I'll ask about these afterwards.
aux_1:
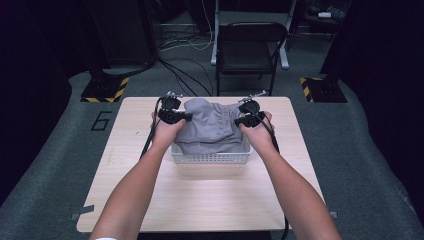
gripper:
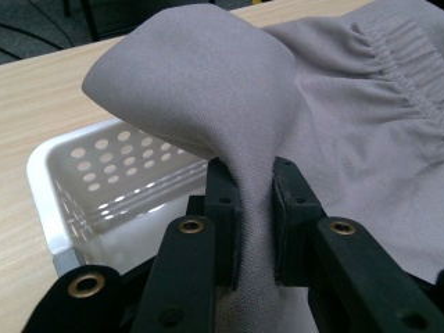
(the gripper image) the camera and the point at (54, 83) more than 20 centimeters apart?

yes

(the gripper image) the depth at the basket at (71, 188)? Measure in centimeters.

20 centimeters

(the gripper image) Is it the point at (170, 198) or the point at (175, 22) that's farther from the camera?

the point at (170, 198)

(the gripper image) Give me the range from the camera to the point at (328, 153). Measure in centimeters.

16 centimeters

